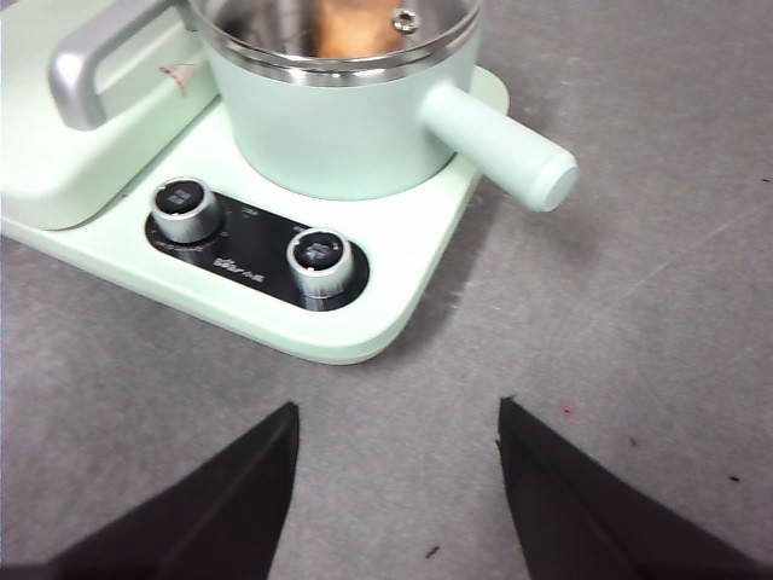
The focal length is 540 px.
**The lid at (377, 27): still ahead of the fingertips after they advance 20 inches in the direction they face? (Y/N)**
N.

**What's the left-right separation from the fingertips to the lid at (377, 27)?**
0.4 inches to the left.

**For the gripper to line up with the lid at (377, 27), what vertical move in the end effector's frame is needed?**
3.8 inches up.

